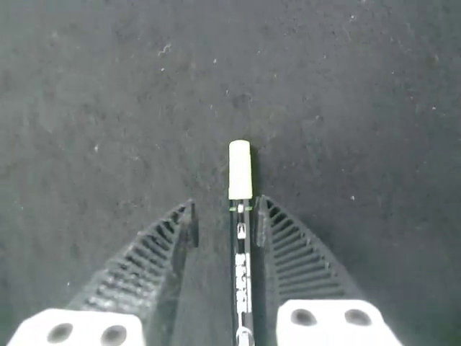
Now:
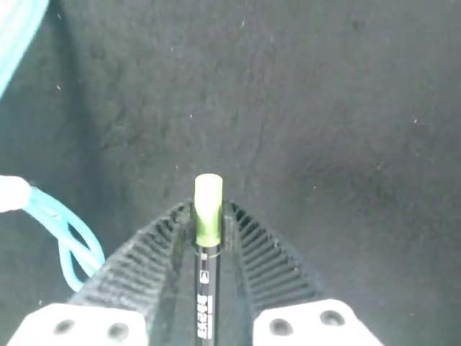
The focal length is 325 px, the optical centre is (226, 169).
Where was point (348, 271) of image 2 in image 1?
out of view
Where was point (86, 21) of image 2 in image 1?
out of view
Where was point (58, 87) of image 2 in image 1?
out of view
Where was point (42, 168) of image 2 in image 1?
out of view
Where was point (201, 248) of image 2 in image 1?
moved
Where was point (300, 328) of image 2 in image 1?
on the gripper
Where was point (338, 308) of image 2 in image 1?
on the gripper
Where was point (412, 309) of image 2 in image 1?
out of view
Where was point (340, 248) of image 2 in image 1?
out of view
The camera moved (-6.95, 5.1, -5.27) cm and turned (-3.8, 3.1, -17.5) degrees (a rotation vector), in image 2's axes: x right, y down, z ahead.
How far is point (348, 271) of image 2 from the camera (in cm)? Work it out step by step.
In image 1: out of view, so can't triangulate
Depth ≈ 20.2 cm
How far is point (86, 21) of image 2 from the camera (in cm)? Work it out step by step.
In image 1: out of view, so can't triangulate
Depth ≈ 21.4 cm
